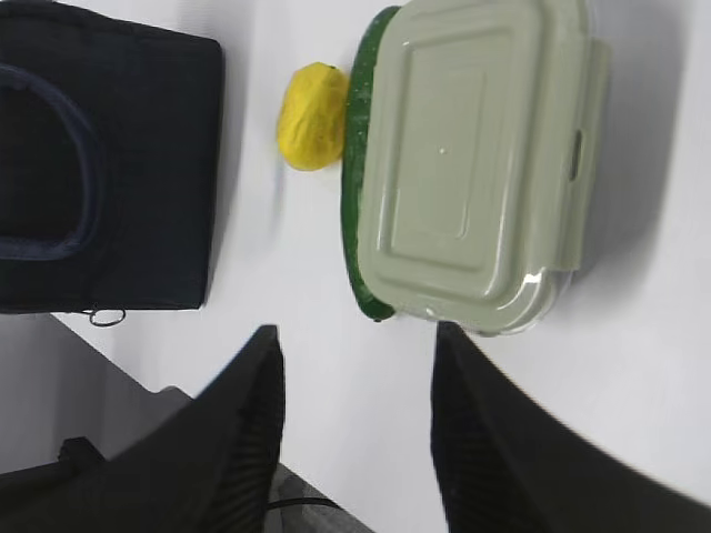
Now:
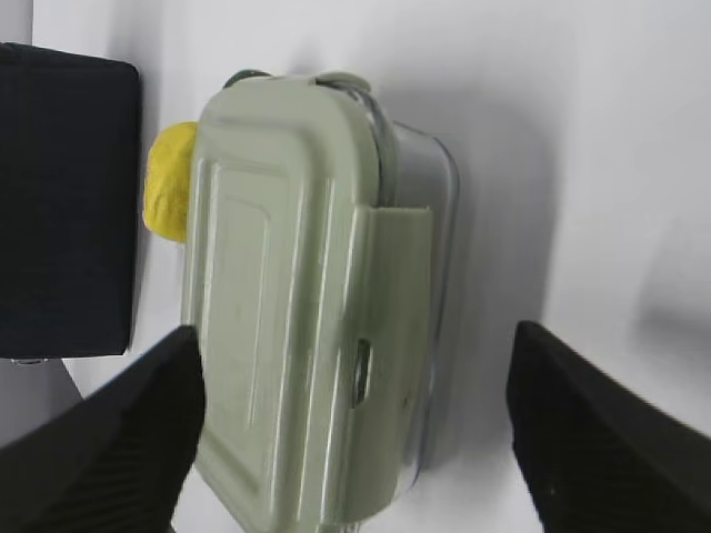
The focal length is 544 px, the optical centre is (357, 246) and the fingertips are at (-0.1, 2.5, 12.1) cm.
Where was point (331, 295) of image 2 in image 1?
[558, 100]
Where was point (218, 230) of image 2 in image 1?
[418, 99]
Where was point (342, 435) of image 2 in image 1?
[563, 202]
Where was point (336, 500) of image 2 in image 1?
[558, 249]
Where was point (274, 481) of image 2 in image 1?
[501, 251]
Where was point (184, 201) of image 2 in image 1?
[321, 125]
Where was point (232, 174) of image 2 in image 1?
[437, 50]
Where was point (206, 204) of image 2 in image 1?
[406, 82]
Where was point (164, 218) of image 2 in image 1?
[303, 140]
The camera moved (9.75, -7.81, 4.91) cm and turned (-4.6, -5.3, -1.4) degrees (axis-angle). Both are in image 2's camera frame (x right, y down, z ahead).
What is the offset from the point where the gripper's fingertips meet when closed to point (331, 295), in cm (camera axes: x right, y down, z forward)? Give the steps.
In image 1: (558, 100)
Lens distortion: small
Corrected for the turn = (558, 100) rotated by (4.6, 5.3, 1.4) degrees = (628, 51)
Parallax in x = 628 − 331 = 297 px
Pixels from centre = 628 − 357 = 271 px
Depth = (focal length × move right − pixels from centre × move ahead) ÷ parallax = (544 × 9.75 − 271 × 4.91) ÷ 297 = (5304 − 1330.61) ÷ 297 = 3973.39 ÷ 297 = 13.4 cm
Right of the camera = (x − centre x) × depth ÷ focal length = (331 − 357) × 13.4 ÷ 544 = -0.6 cm
Down from the camera = (y − centre y) × depth ÷ focal length = (295 − 246) × 13.4 ÷ 544 = 1.2 cm
From the fingertips = (right, down, depth) − fingertips = (-0.6, 1.2, 13.4) − (-0.1, 2.5, 12.1) = (-0.5, -1.3, 1.3) cm
Between the fingers? no
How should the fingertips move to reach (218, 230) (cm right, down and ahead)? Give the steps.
In image 1: (418, 99)
Lens distortion: small
Corrected for the turn = (418, 99) rotated by (4.6, 5.3, 1.4) degrees = (476, 51)
Parallax in x = 476 − 218 = 258 px
Pixels from centre = 476 − 357 = 119 px
Depth = (focal length × move right − pixels from centre × move ahead) ÷ parallax = (544 × 9.75 − 119 × 4.91) ÷ 258 = (5304 − 584.29) ÷ 258 = 4719.71 ÷ 258 = 18.3 cm
Right of the camera = (x − centre x) × depth ÷ focal length = (218 − 357) × 18.3 ÷ 544 = -4.7 cm
Down from the camera = (y − centre y) × depth ÷ focal length = (230 − 246) × 18.3 ÷ 544 = -0.5 cm
From the fingertips = (right, down, depth) − fingertips = (-4.7, -0.5, 18.3) − (-0.1, 2.5, 12.1) = (-4.6, -3.0, 6.2) cm
Between the fingers? no
